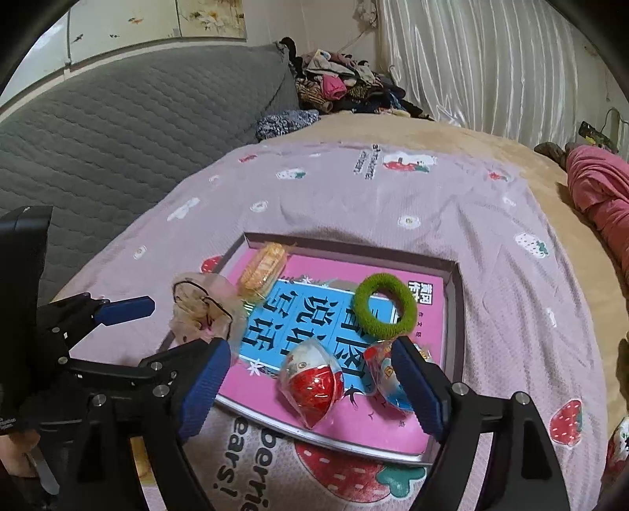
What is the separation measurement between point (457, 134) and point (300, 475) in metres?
1.251

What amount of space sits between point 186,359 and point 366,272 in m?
0.236

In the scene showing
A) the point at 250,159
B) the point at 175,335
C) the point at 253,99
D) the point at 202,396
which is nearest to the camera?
the point at 202,396

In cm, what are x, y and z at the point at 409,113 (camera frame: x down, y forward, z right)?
(-124.4, 144.9, 75.1)

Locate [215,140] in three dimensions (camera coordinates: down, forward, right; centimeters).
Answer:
(-53.7, 80.3, -38.9)

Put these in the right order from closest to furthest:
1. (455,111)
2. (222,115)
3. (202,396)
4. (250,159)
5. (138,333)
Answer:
(202,396) → (138,333) → (250,159) → (222,115) → (455,111)

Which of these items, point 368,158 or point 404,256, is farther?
point 368,158

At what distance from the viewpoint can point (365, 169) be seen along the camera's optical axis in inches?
20.24

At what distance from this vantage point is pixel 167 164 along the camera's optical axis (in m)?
0.642

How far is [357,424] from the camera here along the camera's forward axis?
0.589 feet

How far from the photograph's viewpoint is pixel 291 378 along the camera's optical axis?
17.6 cm

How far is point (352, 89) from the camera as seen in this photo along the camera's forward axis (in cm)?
125.6

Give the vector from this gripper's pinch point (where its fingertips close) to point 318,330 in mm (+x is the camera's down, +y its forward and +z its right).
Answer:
(23, 125, 5)

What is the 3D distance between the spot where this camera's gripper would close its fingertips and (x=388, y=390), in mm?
88

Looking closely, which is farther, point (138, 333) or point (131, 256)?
point (131, 256)

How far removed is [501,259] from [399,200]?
0.672 ft

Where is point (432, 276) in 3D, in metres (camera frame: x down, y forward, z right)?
(0.002, 0.276, 0.150)

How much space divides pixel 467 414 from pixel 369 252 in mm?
253

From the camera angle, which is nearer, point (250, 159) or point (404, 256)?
point (404, 256)

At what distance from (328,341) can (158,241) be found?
0.403 meters

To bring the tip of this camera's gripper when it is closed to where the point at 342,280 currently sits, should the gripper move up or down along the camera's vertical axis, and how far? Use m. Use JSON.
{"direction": "up", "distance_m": 0.030}

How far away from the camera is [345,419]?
0.607ft

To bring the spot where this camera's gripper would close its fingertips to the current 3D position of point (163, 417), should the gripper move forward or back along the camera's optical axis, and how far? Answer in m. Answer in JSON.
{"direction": "back", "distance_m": 0.074}

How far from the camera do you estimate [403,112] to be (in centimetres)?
132.0

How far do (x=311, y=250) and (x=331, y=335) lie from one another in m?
0.128

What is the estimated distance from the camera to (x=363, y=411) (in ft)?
0.615

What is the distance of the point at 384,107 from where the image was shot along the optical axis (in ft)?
4.360
